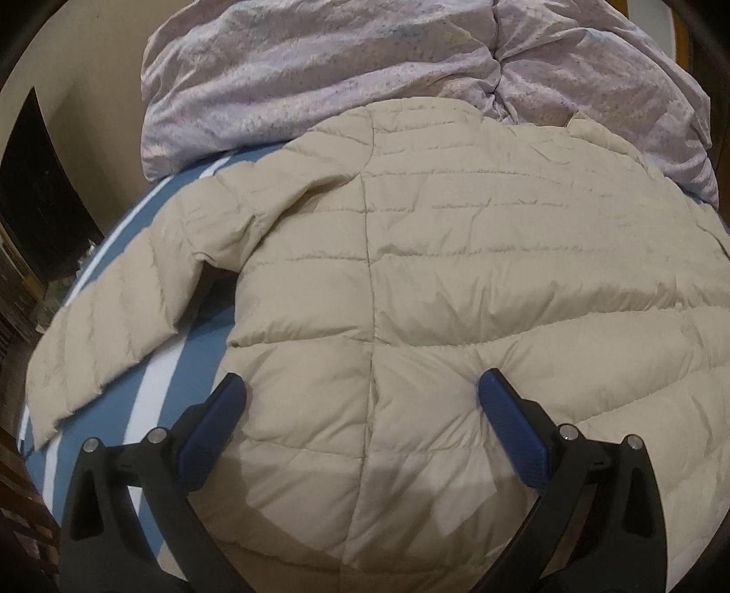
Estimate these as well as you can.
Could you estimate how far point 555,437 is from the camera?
That's 2.3 inches.
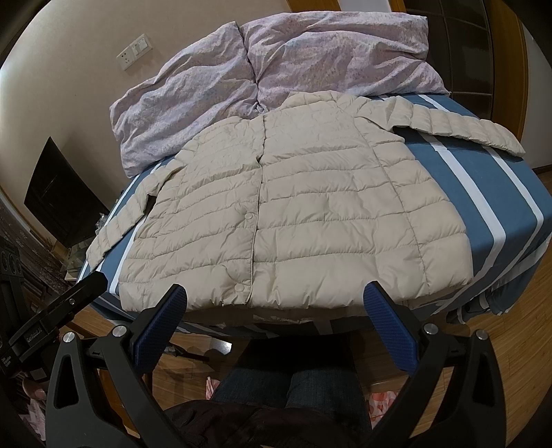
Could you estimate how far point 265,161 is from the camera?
That's 14.2 inches.
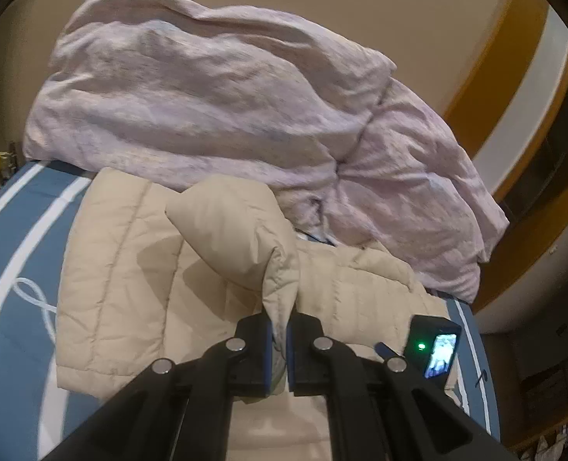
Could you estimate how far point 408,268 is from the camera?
That's 17.5 inches.
